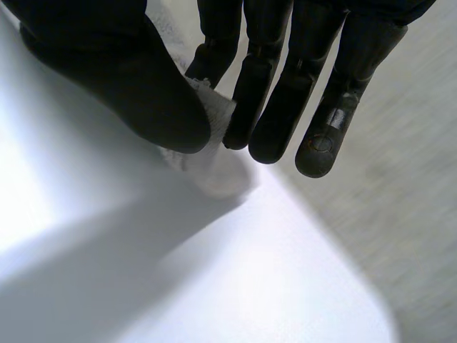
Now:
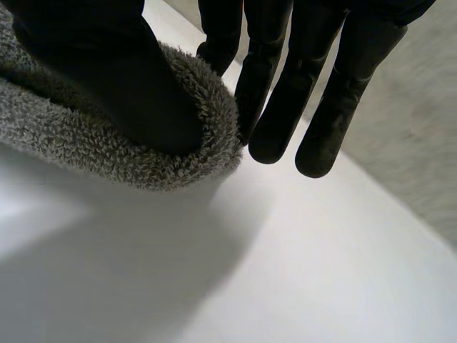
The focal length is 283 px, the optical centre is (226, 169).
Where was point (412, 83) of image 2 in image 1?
[369, 143]
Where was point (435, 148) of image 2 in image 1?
[382, 209]
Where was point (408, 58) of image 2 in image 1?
[368, 119]
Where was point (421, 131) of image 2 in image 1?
[372, 190]
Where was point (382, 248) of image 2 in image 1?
[293, 312]
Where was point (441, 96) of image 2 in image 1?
[393, 161]
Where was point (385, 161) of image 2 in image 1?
[335, 212]
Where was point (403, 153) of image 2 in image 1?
[353, 207]
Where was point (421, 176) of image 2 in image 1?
[366, 233]
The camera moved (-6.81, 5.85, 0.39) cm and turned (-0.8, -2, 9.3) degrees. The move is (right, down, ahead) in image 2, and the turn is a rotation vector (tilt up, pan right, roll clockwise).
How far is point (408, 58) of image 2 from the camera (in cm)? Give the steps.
In image 1: (368, 119)
Lens distortion: small
Corrected for the turn = (368, 119) rotated by (0.8, 2, -9.3) degrees = (370, 90)
Parallax in x = 370 - 408 = -38 px
Pixels from centre = 370 - 226 = 144 px
Depth = (focal length * move right - pixels from centre * move ahead) / parallax = (283 * (-6.81) - 144 * 0.39) / (-38) = (-1927.23 - 56.16) / (-38) = -1983.39 / (-38) = 52.2 cm
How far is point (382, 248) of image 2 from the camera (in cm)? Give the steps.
In image 1: (293, 312)
Lens distortion: small
Corrected for the turn = (293, 312) rotated by (0.8, 2, -9.3) degrees = (325, 295)
Parallax in x = 325 - 382 = -57 px
Pixels from centre = 325 - 226 = 99 px
Depth = (focal length * move right - pixels from centre * move ahead) / parallax = (283 * (-6.81) - 99 * 0.39) / (-57) = (-1927.23 - 38.61) / (-57) = -1965.84 / (-57) = 34.5 cm
